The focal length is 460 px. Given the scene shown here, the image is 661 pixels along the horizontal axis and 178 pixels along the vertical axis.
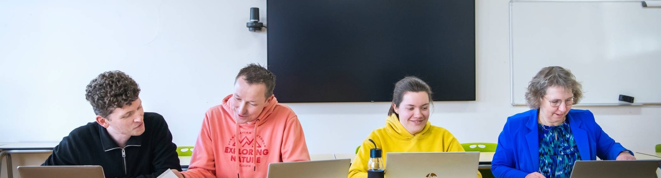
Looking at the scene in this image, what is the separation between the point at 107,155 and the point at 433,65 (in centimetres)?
263

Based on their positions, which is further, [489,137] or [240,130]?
[489,137]

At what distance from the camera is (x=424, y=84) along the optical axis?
2.16 m

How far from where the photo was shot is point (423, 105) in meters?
2.07

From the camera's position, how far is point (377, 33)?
3732 mm

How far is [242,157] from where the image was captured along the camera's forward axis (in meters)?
2.02

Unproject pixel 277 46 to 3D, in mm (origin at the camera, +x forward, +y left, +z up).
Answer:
(3684, 424, 339)

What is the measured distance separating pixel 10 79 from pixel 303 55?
2373mm

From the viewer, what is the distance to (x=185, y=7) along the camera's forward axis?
3.72 m

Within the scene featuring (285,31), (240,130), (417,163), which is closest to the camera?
(417,163)

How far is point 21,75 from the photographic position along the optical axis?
370 cm

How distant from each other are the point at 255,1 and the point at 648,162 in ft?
9.49

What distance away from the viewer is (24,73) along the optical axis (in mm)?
3705

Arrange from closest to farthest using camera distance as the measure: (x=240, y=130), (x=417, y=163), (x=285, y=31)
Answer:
(x=417, y=163) → (x=240, y=130) → (x=285, y=31)

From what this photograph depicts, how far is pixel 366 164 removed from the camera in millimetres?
1997

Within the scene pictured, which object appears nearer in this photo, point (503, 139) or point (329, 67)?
point (503, 139)

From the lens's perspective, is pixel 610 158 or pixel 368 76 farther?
pixel 368 76

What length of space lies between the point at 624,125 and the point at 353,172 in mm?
3113

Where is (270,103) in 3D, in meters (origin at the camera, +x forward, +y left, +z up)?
(2.04, 0.27, -0.07)

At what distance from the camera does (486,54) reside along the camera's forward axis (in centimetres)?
385

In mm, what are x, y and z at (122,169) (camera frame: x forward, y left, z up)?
(1909, 868, -336)

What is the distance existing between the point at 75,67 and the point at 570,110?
3.58 meters

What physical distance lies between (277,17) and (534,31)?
2148mm
